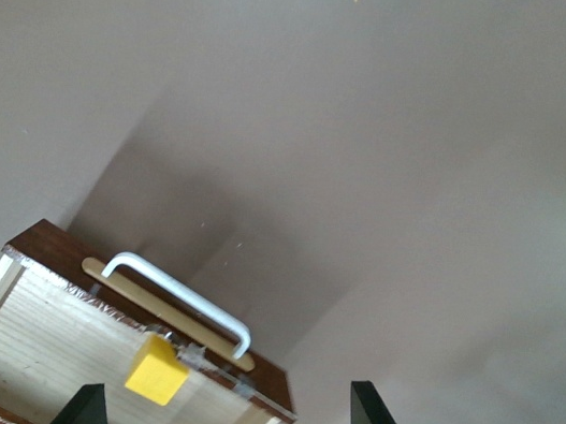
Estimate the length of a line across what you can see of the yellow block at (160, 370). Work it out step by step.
True size ≈ 5.7 cm
Opposite edges: (134, 357), (183, 383)
Size in pixels = √((183 − 134)² + (383 − 357)²) = 55 px
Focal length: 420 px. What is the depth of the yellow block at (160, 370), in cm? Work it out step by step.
Distance from the camera = focal length × true size / size in pixels = 420 × 5.7 / 55 = 43.5 cm
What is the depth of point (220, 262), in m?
0.556
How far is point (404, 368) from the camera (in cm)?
63.2
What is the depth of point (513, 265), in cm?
56.5
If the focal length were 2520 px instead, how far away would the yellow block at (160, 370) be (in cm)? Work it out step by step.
Distance from the camera = focal length × true size / size in pixels = 2520 × 5.7 / 55 = 261.2 cm
